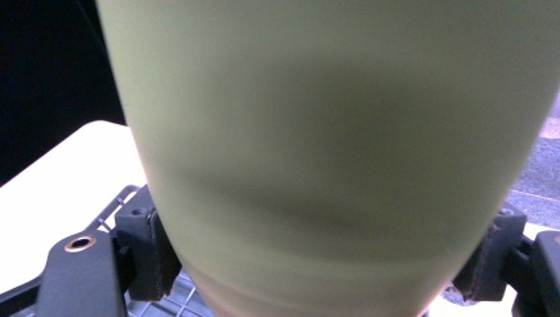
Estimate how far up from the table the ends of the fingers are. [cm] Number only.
18
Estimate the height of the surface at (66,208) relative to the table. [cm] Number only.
0
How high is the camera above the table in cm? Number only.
26
